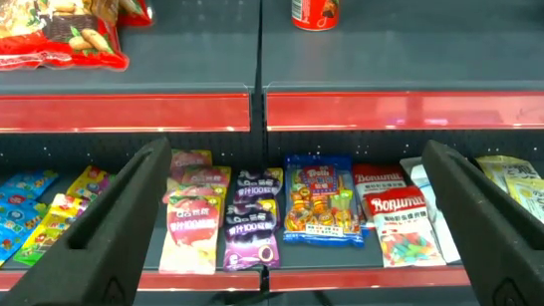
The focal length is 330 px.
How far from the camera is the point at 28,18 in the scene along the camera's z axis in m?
0.371

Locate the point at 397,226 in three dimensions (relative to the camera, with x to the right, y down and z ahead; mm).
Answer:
(250, 148, 646)

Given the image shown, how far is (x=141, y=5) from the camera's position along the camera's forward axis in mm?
468

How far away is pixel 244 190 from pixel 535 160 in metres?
0.732

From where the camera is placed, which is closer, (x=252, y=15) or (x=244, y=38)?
(x=244, y=38)

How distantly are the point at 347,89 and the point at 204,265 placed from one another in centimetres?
44.3

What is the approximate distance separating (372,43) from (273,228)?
15.73 inches

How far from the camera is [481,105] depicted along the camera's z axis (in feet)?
1.113

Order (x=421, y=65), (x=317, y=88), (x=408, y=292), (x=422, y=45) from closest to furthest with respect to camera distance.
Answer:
(x=317, y=88) → (x=421, y=65) → (x=422, y=45) → (x=408, y=292)

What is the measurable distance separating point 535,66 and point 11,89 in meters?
0.574

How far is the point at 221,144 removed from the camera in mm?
781

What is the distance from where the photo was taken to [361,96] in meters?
0.334

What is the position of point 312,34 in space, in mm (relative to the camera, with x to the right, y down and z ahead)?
(54, -157, 441)

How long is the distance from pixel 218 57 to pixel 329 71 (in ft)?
0.432

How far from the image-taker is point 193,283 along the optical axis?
61.6 cm

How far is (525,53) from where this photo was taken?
39.9 cm

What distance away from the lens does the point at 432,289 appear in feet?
3.134

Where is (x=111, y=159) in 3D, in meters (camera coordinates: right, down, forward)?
(-0.401, 0.018, 0.819)

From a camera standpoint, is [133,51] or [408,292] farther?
[408,292]

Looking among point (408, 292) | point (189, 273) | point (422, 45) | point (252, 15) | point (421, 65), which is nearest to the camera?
point (421, 65)

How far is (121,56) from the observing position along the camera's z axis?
37.9 centimetres

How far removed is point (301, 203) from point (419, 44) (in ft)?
1.249
